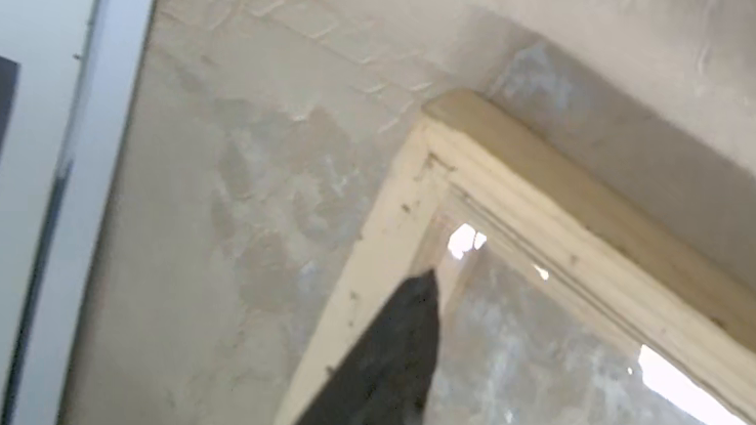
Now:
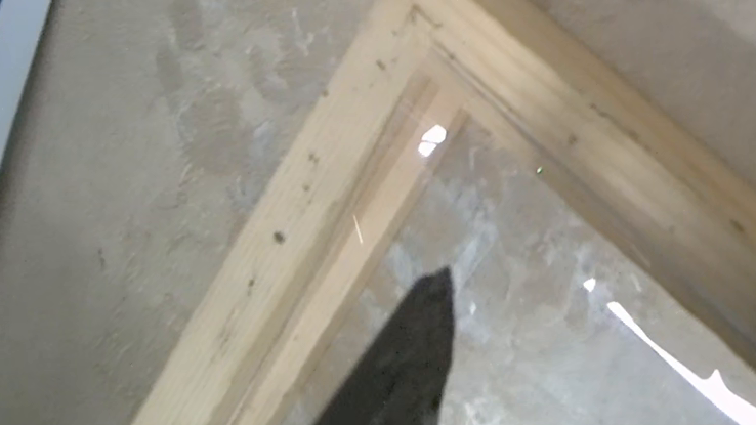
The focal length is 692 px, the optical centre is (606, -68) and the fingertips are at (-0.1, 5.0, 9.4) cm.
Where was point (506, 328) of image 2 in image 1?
out of view
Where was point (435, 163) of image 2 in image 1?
[461, 286]
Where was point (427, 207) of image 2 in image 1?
[458, 327]
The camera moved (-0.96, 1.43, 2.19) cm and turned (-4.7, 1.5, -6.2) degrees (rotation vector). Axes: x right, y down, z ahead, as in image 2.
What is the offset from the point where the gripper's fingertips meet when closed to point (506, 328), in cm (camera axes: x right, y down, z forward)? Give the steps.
Same point in image 1: out of view, so can't triangulate
Depth ≈ 13.2 cm
Right of the camera ≈ -1.9 cm
Down from the camera ≈ 7.1 cm
Offset = (right, down, depth) - fingertips = (-1.9, 7.1, 13.2) - (-0.1, 5.0, 9.4) = (-1.8, 2.1, 3.8) cm
Between the fingers? no
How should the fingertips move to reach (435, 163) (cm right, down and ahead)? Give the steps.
Same point in image 1: (461, 286)
Lens distortion: small, but non-square pixels can throw off triangulation
Depth ≈ 13.8 cm
Right of the camera ≈ -3.4 cm
Down from the camera ≈ 4.3 cm
Offset = (right, down, depth) - fingertips = (-3.4, 4.3, 13.8) - (-0.1, 5.0, 9.4) = (-3.3, -0.7, 4.4) cm
Between the fingers? no
